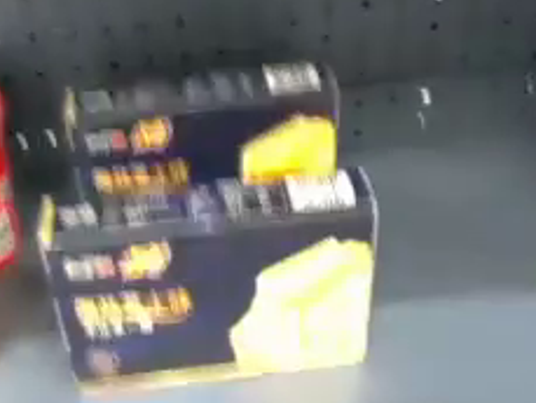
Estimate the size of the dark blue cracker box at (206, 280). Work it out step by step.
Real span ≈ 15.4 cm
Edges: (53, 296), (372, 264)
Span in pixels = √((372 - 53)² + (296 - 264)²) = 321 px
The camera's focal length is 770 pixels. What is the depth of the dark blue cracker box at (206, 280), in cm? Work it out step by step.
Distance from the camera = focal length · real span / span in pixels = 770 · 15.4 / 321 = 36.9 cm
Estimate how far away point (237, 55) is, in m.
0.505
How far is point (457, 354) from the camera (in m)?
0.410
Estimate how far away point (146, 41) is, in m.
0.496
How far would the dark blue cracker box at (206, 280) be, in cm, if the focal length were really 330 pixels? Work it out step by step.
Distance from the camera = focal length · real span / span in pixels = 330 · 15.4 / 321 = 15.8 cm
